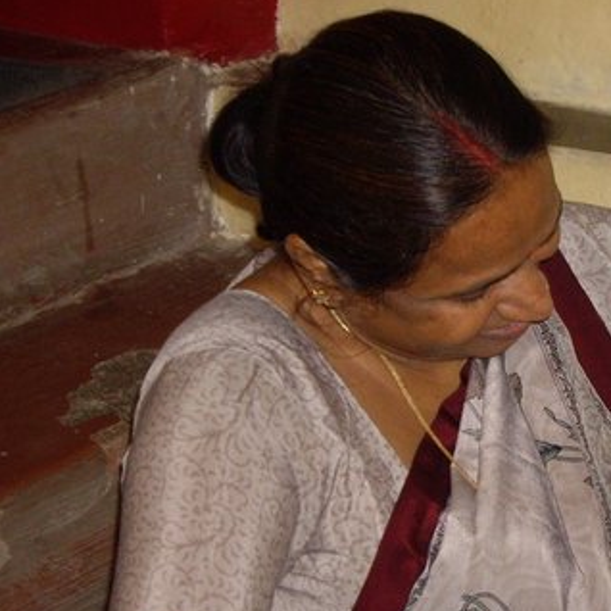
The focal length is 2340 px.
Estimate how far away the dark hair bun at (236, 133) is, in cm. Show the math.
Endpoints: (257, 82), (247, 196)
Actual size ≈ 7.6 cm
Apparent size = √((257 − 247)² + (196 − 82)²) = 114 px
Distance = focal length × actual size / apparent size = 2340 × 7.6 / 114 = 156.0 cm
